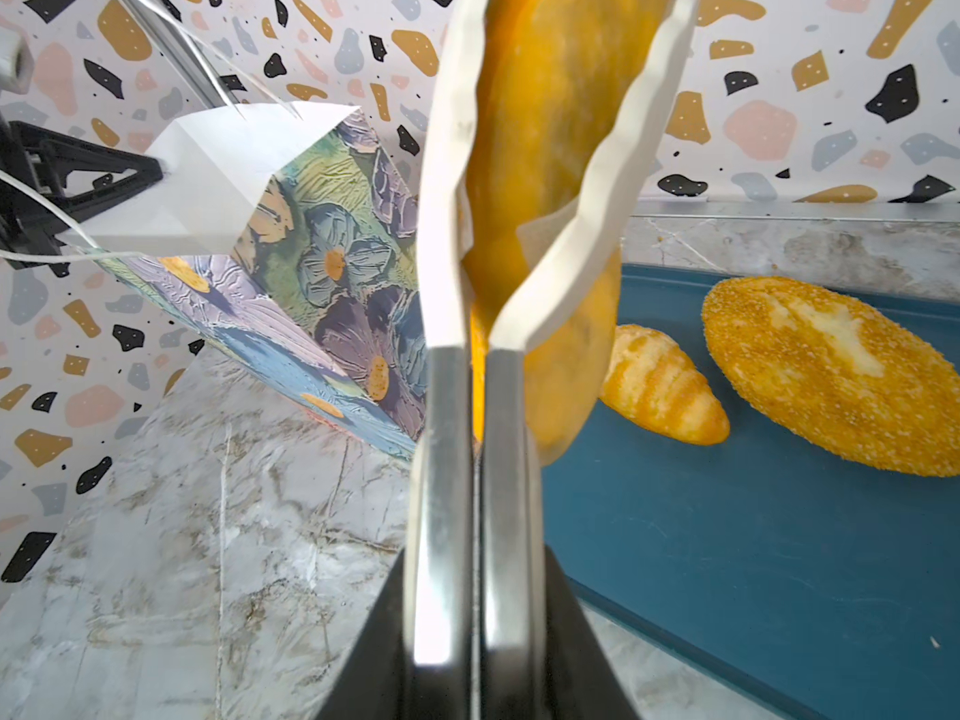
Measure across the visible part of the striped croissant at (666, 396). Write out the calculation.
True size: about 5.8 cm
Edge pixels: (654, 431), (683, 352)
Apparent size = sqrt((683 - 654)^2 + (431 - 352)^2) = 84 px
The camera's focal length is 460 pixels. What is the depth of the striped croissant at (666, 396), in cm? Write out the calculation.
Distance from the camera = focal length * true size / apparent size = 460 * 5.8 / 84 = 31.8 cm
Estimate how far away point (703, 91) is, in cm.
41.7
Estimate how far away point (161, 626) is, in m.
0.415
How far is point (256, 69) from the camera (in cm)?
63.3
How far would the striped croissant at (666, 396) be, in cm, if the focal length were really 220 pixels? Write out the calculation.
Distance from the camera = focal length * true size / apparent size = 220 * 5.8 / 84 = 15.2 cm
